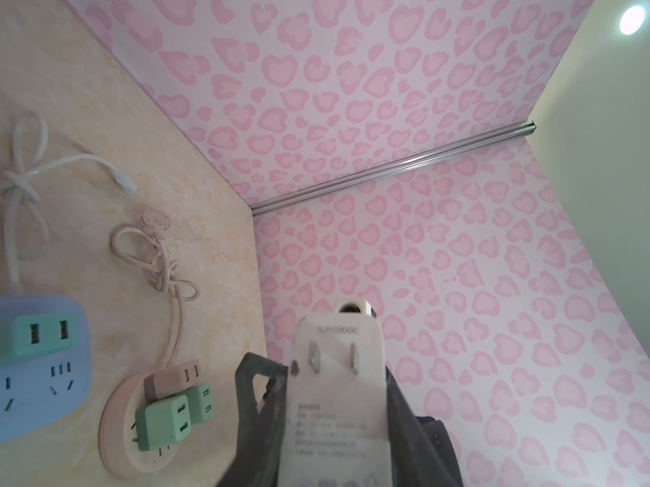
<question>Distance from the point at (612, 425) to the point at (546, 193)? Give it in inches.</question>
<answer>22.1 inches</answer>
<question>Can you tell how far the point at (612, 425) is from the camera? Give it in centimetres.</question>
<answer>59.3 centimetres</answer>
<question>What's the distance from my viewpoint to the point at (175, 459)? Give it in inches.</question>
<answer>14.6 inches</answer>
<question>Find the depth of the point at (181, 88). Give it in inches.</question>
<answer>21.2 inches</answer>
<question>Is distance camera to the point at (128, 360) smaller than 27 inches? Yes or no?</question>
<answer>Yes</answer>
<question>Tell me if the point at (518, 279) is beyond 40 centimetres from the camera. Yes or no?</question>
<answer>Yes</answer>
